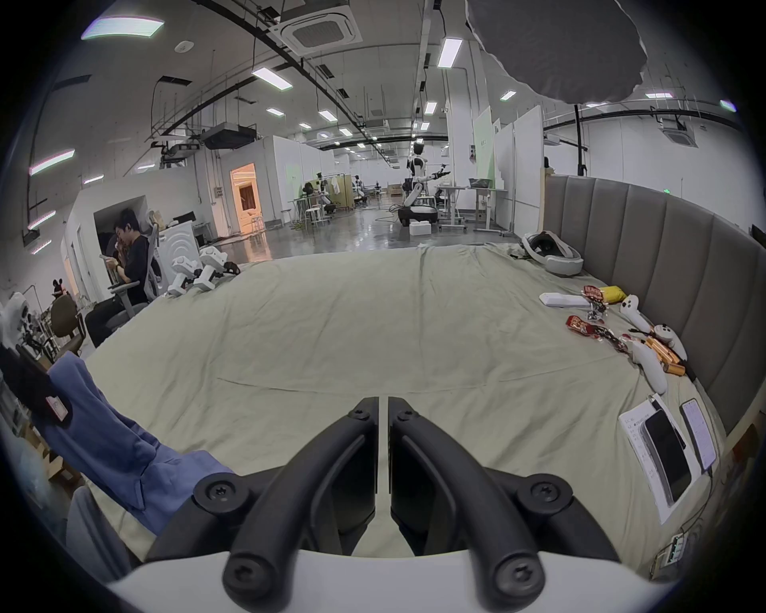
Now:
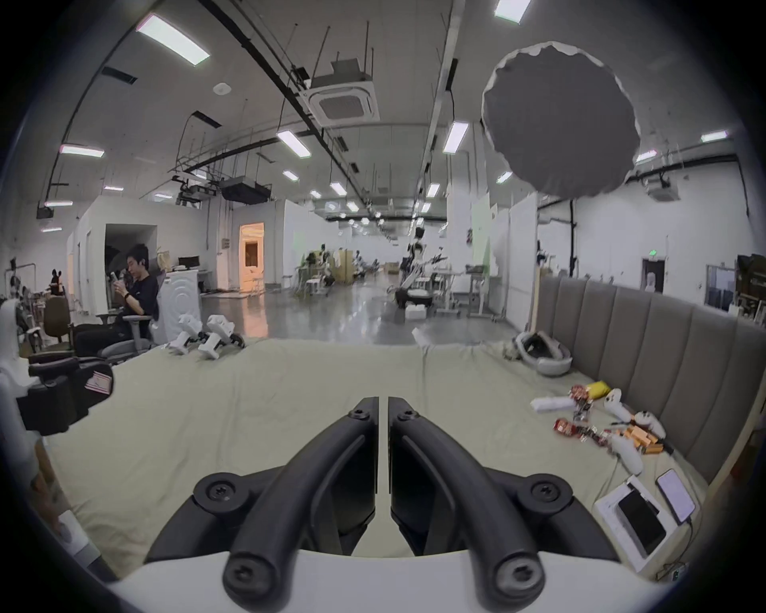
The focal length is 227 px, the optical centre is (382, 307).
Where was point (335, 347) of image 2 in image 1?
[330, 256]
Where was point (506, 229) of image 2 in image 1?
[511, 144]
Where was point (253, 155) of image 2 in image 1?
[231, 100]
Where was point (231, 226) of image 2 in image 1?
[221, 174]
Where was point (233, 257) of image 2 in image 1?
[228, 203]
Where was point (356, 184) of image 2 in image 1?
[347, 109]
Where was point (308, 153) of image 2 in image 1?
[289, 85]
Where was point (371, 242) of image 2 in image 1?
[370, 166]
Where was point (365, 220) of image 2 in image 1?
[361, 145]
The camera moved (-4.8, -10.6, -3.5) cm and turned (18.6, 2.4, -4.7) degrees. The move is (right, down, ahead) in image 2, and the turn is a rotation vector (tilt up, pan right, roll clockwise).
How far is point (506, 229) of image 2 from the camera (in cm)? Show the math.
In image 1: (511, 144)
Lens distortion: too large to triangulate
Estimated depth ≈ 313.1 cm
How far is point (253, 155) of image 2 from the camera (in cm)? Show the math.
In image 1: (231, 100)
Lens distortion: too large to triangulate
Estimated depth ≈ 518.9 cm
